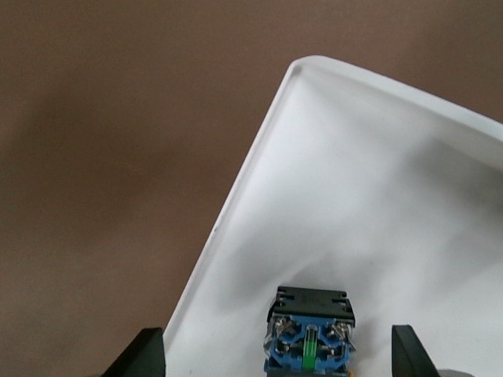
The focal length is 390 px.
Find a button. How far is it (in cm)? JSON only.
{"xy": [311, 356], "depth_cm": 15.6}
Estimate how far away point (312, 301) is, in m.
0.17
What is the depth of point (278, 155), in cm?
17.1
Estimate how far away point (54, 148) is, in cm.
37.5
